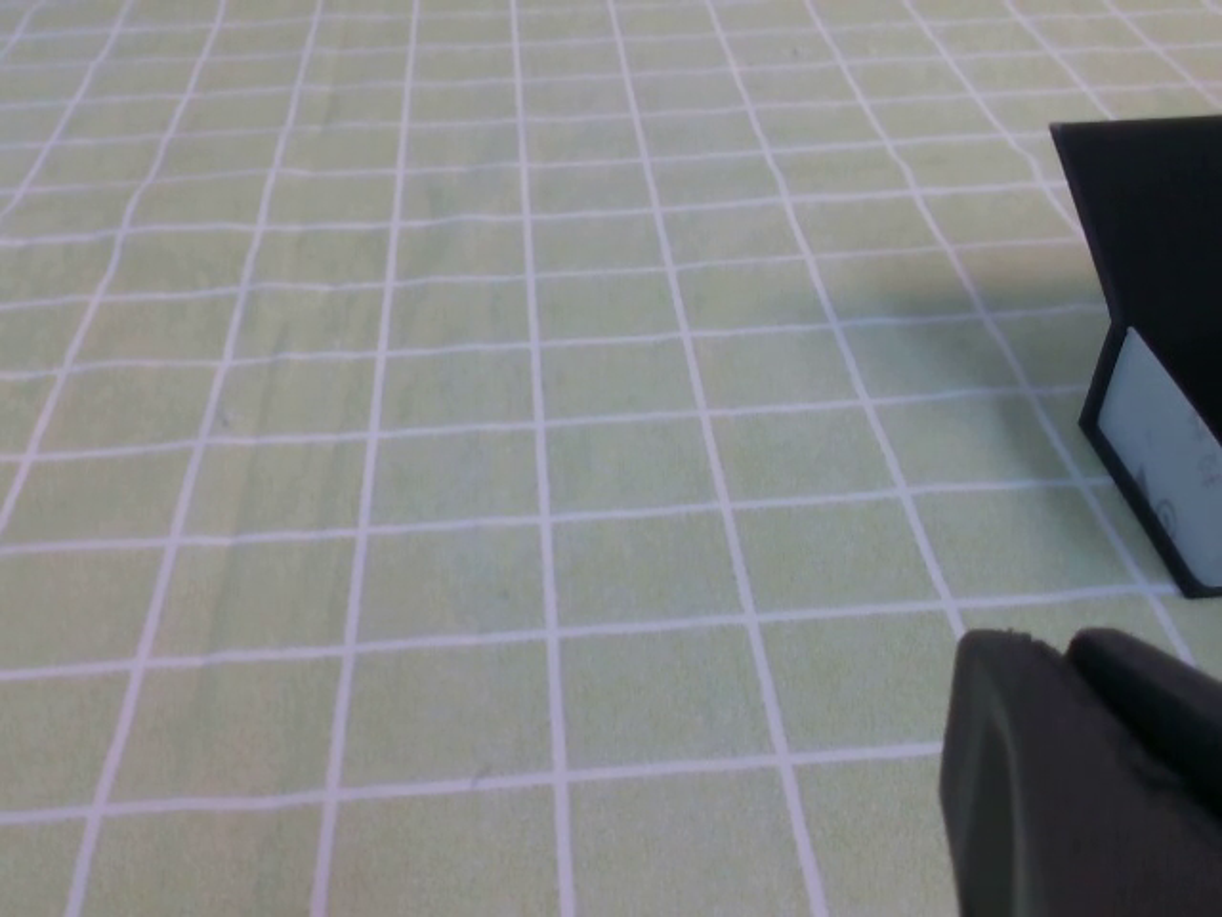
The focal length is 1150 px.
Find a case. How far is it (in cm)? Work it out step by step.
Location: (1156, 251)
Opposite edges: (1136, 121), (1136, 512)
Size in pixels = 512 - 121 = 391 px
Real size ~ 10.6 cm
Depth = focal length * real size / size in pixels = 1150 * 10.6 / 391 = 31.2 cm
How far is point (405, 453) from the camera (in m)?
0.340
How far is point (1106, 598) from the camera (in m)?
0.292
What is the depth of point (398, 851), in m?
0.244
